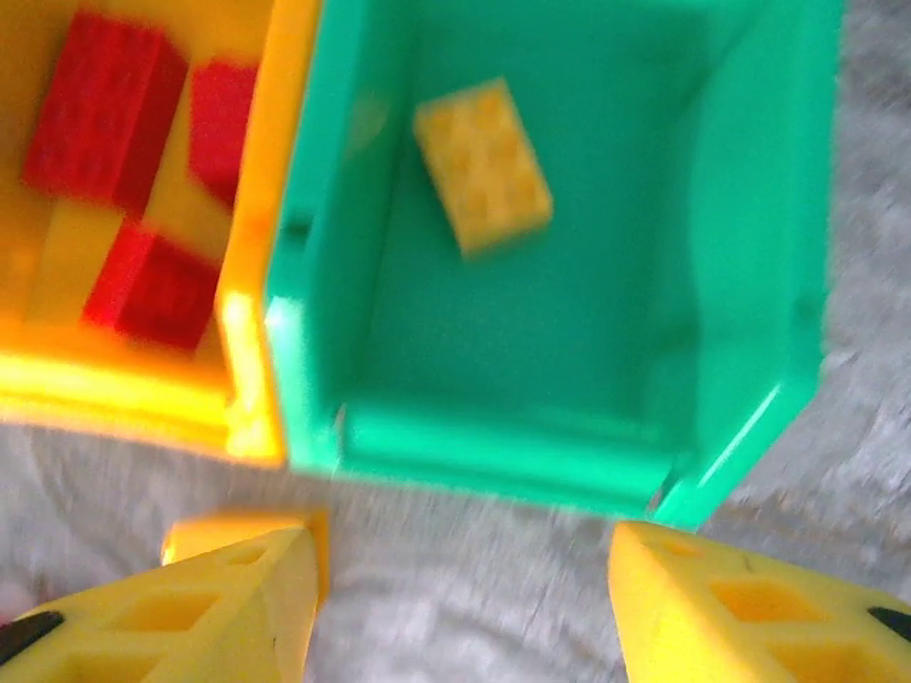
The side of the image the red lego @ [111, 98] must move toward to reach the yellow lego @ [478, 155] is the right.
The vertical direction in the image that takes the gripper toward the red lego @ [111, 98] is up.
